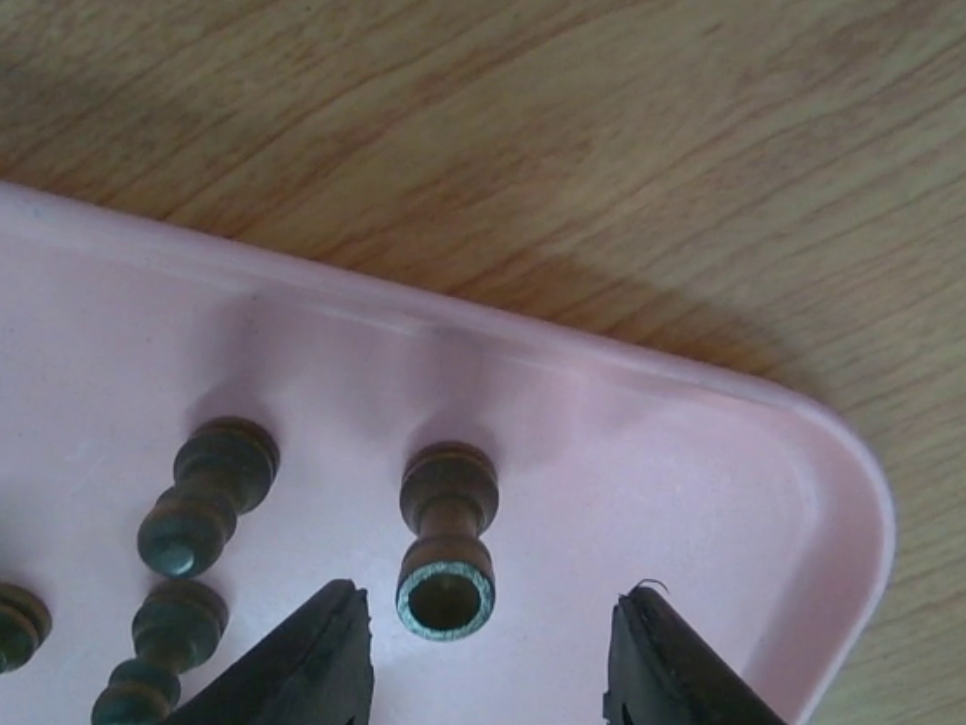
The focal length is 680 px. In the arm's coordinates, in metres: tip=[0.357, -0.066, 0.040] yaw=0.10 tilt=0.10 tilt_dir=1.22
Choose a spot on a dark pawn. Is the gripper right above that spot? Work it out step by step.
Dark pawn: at (179, 623)
Where the gripper would land: (498, 624)
Gap right in the picture ≈ -0.055 m
Gap up in the picture ≈ -0.016 m
Picture right, in the arm's axes = (cos(yaw), sin(yaw)) = (cos(0.10), sin(0.10)) = (0.995, 0.100)
Picture up, in the arm's axes = (-sin(yaw), cos(yaw)) = (-0.100, 0.995)
Move = gap right × picture right + gap up × picture up = -0.055 × (0.995, 0.100) + (-0.016) × (-0.100, 0.995) = (-0.053, -0.021) m
Target = tip + move = (0.357, -0.066) + (-0.053, -0.021) = (0.304, -0.087) m
Length of the move = √((-0.053)² + (-0.021)²) = 0.057 m
Lined up (within 0.02 m)? 0.057 ≥ 0.02, so no
